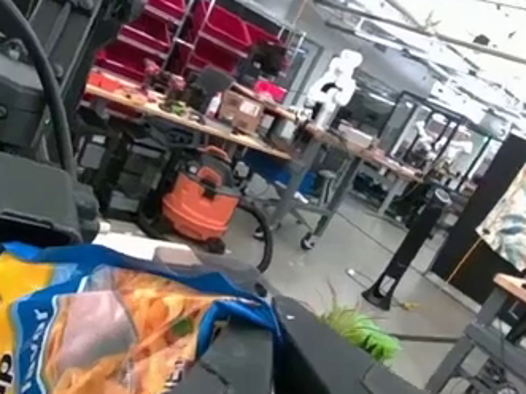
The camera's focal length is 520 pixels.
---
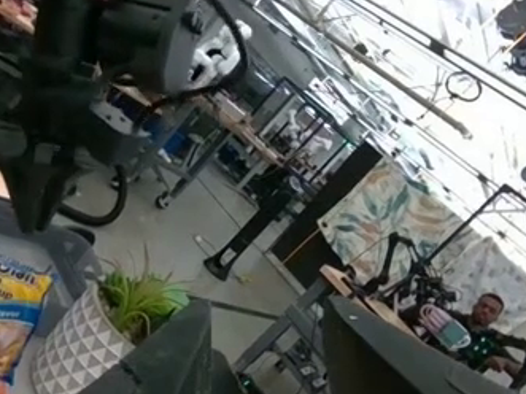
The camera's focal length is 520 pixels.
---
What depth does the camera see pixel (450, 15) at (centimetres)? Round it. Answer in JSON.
{"answer_cm": 499}
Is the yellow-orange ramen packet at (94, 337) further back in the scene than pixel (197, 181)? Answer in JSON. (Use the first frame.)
{"answer": false}
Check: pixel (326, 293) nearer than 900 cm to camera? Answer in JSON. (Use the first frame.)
{"answer": true}
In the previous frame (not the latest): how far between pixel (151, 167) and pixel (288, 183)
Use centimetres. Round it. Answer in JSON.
{"answer_cm": 115}
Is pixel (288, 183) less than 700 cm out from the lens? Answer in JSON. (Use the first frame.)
{"answer": true}
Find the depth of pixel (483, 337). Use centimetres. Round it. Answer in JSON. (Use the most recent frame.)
{"answer_cm": 280}
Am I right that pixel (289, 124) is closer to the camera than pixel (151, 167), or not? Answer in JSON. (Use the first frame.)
{"answer": false}
